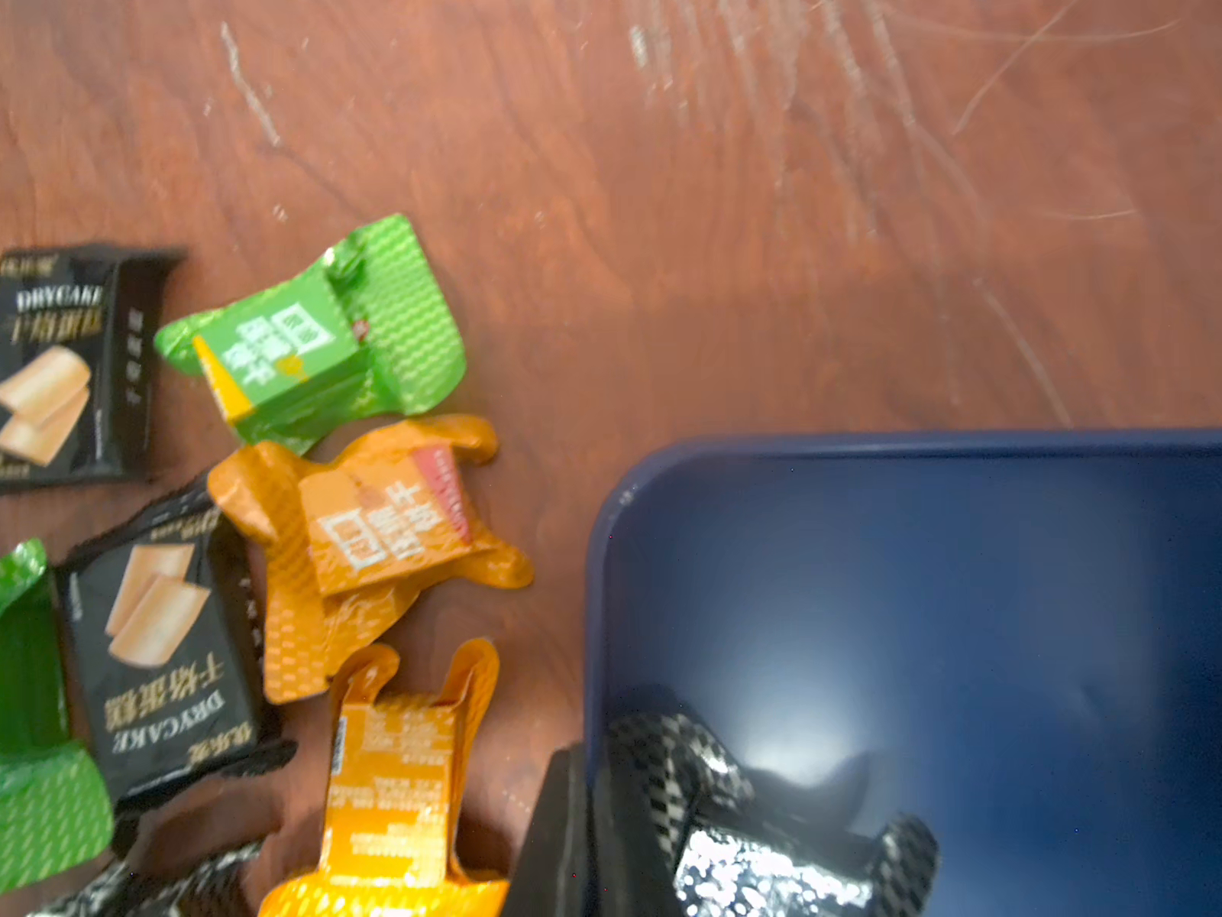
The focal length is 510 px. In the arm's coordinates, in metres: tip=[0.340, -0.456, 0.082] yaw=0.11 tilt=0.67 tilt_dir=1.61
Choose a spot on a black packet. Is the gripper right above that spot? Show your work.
Black packet: at (76, 300)
Spot straight below the gripper: (583, 691)
Offset right in the image ~ -0.160 m
Offset up in the image ~ 0.113 m
Image right, in the arm's axes = (cos(yaw), sin(yaw)) = (cos(0.11), sin(0.11)) = (0.994, 0.110)
Image up, in the arm's axes = (-sin(yaw), cos(yaw)) = (-0.110, 0.994)
Move = offset right * image right + offset up * image up = -0.160 * (0.994, 0.110) + 0.113 * (-0.110, 0.994) = (-0.171, 0.095) m
Goal = tip + move = (0.340, -0.456) + (-0.171, 0.095) = (0.169, -0.361) m
Distance to move = sqrt((-0.171)**2 + 0.095**2) = 0.196 m
Lined up (within 0.02 m)? 0.196 >= 0.02, so no
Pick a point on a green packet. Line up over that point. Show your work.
Green packet: at (341, 345)
Spot straight below the gripper: (583, 691)
Offset right in the image ~ -0.075 m
Offset up in the image ~ 0.097 m
Image right, in the arm's axes = (cos(yaw), sin(yaw)) = (cos(0.11), sin(0.11)) = (0.994, 0.110)
Image up, in the arm's axes = (-sin(yaw), cos(yaw)) = (-0.110, 0.994)
Move = offset right * image right + offset up * image up = -0.075 * (0.994, 0.110) + 0.097 * (-0.110, 0.994) = (-0.085, 0.088) m
Goal = tip + move = (0.340, -0.456) + (-0.085, 0.088) = (0.255, -0.368) m
Distance to move = sqrt((-0.085)**2 + 0.088**2) = 0.122 m
Lined up to begin with (within 0.02 m)? 0.122 >= 0.02, so no
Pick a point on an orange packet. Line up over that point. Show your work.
Orange packet: at (366, 526)
Spot straight below the gripper: (583, 691)
Offset right in the image ~ -0.060 m
Offset up in the image ~ 0.045 m
Image right, in the arm's axes = (cos(yaw), sin(yaw)) = (cos(0.11), sin(0.11)) = (0.994, 0.110)
Image up, in the arm's axes = (-sin(yaw), cos(yaw)) = (-0.110, 0.994)
Move = offset right * image right + offset up * image up = -0.060 * (0.994, 0.110) + 0.045 * (-0.110, 0.994) = (-0.065, 0.038) m
Goal = tip + move = (0.340, -0.456) + (-0.065, 0.038) = (0.275, -0.418) m
Distance to move = sqrt((-0.065)**2 + 0.038**2) = 0.075 m
Lined up to begin with (within 0.02 m)? 0.075 >= 0.02, so no
